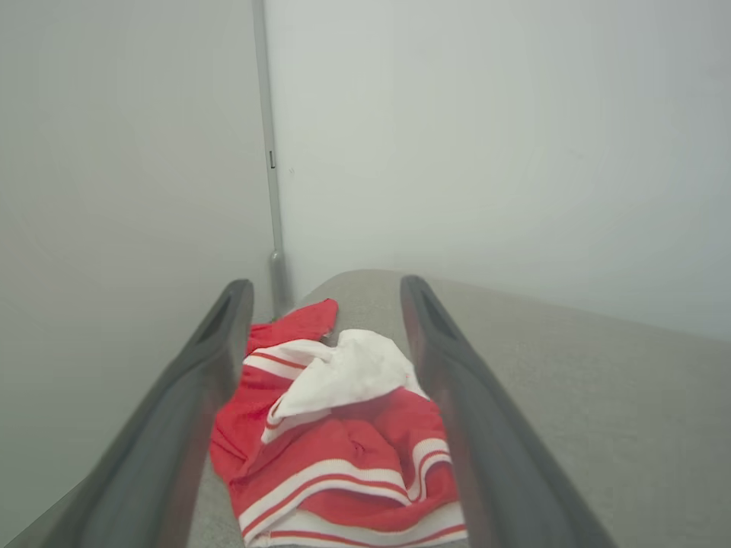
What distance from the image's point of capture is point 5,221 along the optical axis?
0.38 m

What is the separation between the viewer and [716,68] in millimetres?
460

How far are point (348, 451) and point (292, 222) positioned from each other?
0.65 meters

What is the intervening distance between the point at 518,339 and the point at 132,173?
0.55m

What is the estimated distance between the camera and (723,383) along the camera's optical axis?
0.36m

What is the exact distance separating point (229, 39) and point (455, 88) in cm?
38.9

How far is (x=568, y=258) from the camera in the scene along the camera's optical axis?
62.7cm

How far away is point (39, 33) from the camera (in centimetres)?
37.0

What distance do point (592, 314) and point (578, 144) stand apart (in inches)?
10.21

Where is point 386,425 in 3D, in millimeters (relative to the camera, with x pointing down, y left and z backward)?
(108, -15, -270)

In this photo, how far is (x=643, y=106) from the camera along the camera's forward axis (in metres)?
0.51

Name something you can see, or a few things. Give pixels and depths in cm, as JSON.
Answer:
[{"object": "garment", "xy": [330, 419], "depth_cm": 26.6}]

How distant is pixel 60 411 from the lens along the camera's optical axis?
0.47m

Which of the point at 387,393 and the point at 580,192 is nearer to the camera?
the point at 387,393

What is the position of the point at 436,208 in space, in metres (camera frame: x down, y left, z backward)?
(-0.119, -0.128, -0.683)

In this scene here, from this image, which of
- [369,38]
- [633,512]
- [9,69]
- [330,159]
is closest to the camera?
[633,512]

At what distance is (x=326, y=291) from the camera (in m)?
0.52

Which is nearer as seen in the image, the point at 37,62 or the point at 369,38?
the point at 37,62
